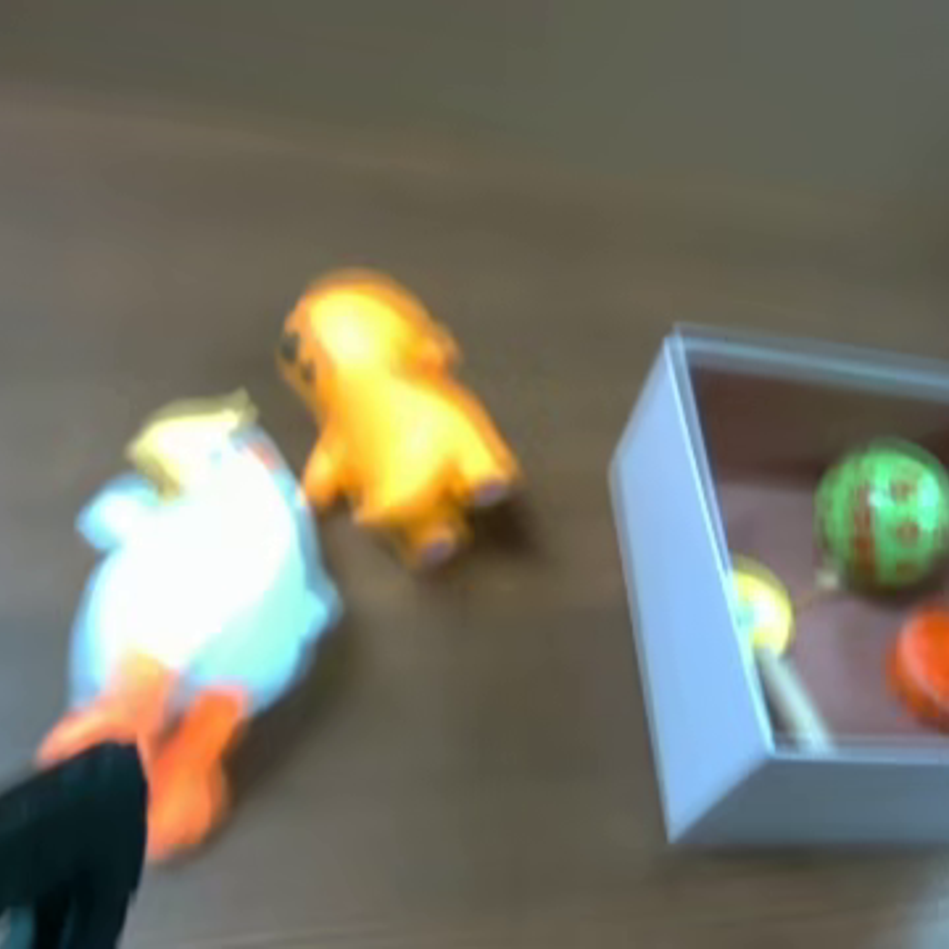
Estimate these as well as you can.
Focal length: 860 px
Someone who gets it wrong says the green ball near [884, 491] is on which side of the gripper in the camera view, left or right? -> left
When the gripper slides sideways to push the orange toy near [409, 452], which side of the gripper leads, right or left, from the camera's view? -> left
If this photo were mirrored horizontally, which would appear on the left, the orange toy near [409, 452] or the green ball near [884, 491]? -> the green ball
